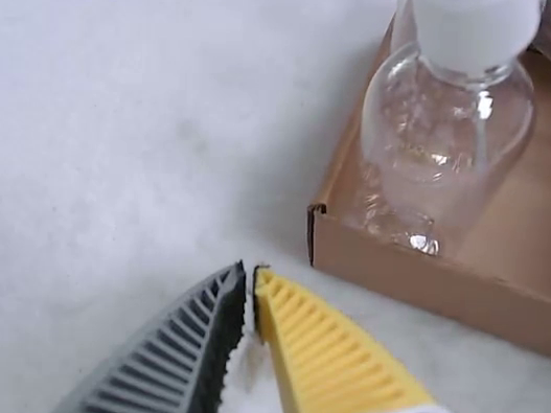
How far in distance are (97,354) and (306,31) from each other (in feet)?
0.527

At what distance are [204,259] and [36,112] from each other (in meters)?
0.098

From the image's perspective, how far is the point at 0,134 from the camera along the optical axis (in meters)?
0.193

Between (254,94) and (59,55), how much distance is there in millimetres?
90

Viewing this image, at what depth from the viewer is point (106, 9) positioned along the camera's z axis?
8.69 inches

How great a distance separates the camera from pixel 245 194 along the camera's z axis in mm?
185

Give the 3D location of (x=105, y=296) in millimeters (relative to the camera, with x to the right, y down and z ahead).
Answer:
(-60, 32, 168)

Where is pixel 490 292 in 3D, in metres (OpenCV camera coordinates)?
(0.061, 0.024, 0.136)

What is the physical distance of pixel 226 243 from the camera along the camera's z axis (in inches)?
6.96

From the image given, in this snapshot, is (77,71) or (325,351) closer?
(325,351)

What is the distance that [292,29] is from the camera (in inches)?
8.58

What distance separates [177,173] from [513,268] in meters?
0.131

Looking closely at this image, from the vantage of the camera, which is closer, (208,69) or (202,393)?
(202,393)

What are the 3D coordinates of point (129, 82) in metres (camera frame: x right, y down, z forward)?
(-0.064, -0.054, 0.205)

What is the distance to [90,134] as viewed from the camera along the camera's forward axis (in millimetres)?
194

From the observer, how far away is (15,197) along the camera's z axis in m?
0.182

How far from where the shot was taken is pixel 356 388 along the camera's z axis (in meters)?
0.092

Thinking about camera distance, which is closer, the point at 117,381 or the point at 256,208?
the point at 117,381

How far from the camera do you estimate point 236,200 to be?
0.184 m

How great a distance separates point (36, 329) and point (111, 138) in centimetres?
7.8
